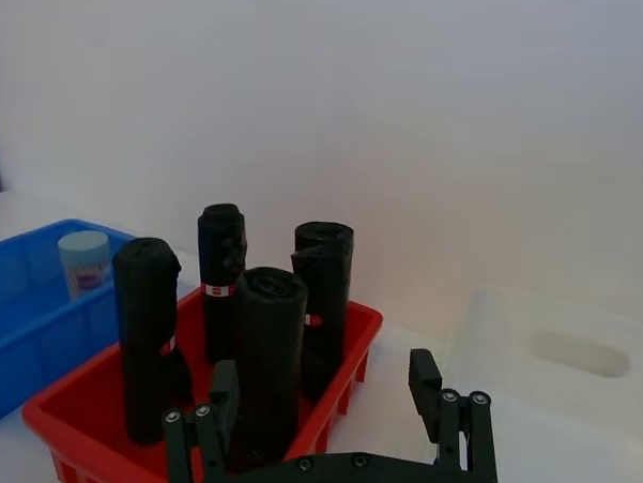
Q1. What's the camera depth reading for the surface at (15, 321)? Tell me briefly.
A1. Depth: 452 mm.

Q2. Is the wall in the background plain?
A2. Yes, the wall behind the objects is plain.

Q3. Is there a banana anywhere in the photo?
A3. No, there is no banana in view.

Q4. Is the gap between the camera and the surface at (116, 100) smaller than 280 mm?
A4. nope

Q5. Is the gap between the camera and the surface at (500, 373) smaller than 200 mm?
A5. nope

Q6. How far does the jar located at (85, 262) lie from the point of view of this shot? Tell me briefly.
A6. Somewhere near 443 mm.

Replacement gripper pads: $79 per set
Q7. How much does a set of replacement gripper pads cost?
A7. A set of replacement gripper pads costs $79.

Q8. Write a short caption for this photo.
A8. Black rolls standing in a red bin

